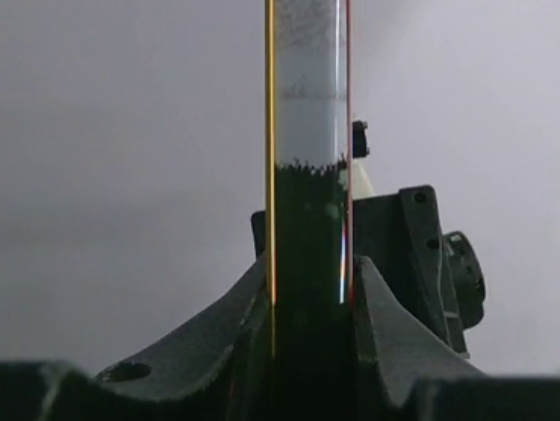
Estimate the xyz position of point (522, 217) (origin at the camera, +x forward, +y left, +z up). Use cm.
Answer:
(82.5, -35.1, -1.0)

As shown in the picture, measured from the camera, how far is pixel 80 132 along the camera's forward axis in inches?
29.04

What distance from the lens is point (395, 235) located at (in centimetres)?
33.7

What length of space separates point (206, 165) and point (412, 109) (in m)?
0.283

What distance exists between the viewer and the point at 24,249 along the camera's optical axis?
0.762 meters

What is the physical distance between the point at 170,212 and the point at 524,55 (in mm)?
518

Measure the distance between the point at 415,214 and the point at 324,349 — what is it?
0.257 metres

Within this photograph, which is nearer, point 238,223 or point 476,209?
point 238,223

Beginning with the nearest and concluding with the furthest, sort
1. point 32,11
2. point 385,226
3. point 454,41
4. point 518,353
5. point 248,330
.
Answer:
point 248,330 → point 385,226 → point 32,11 → point 454,41 → point 518,353

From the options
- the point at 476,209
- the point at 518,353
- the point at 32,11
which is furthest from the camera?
the point at 518,353

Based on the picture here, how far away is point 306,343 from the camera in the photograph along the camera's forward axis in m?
0.089

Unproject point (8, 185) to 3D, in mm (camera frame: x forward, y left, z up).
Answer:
(748, 325, 31)

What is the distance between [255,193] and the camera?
2.481 feet

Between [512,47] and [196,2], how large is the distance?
42.1 cm

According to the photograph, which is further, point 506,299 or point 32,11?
point 506,299

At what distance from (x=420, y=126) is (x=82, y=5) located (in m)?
0.446

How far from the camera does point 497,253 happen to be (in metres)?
0.833

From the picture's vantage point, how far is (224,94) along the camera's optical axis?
28.81 inches

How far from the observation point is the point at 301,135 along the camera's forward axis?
10.8 centimetres

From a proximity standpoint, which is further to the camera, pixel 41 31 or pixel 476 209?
pixel 476 209

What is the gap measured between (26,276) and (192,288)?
202mm

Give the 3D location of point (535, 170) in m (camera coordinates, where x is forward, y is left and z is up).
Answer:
(0.812, -0.365, 0.057)

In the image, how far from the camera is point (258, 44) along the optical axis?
722 mm
